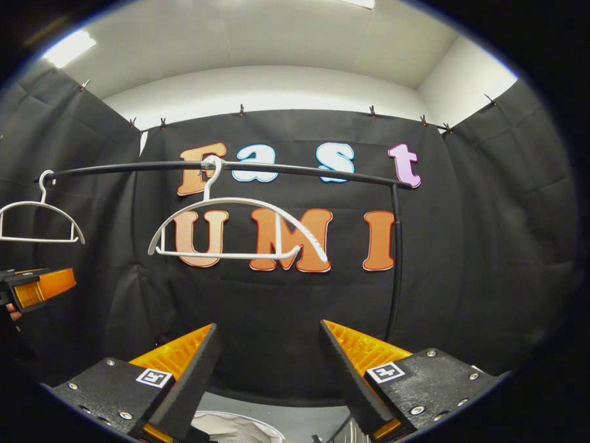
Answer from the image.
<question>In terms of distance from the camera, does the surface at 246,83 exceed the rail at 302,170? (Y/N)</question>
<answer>Y</answer>
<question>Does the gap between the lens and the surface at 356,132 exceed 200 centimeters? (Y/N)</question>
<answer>N</answer>
